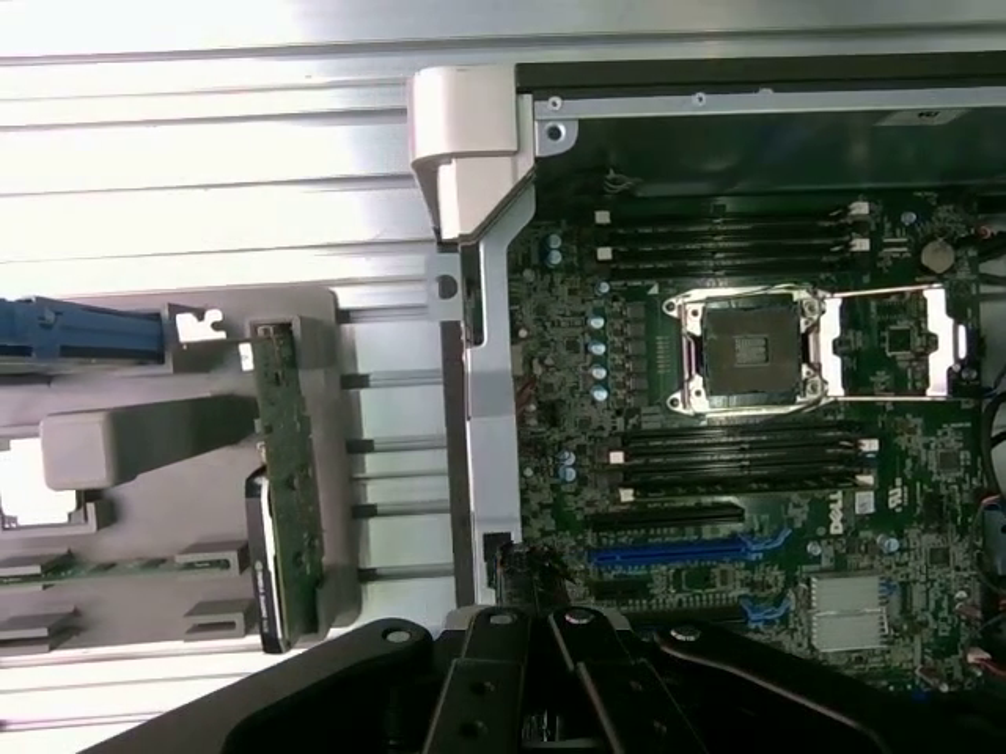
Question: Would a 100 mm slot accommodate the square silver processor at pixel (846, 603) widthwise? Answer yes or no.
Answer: yes

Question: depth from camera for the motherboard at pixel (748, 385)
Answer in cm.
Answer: roughly 36.2 cm

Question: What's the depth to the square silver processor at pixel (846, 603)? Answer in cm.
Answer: roughly 36.4 cm

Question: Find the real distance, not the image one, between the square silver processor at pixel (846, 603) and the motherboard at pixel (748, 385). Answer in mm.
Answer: roughly 143 mm

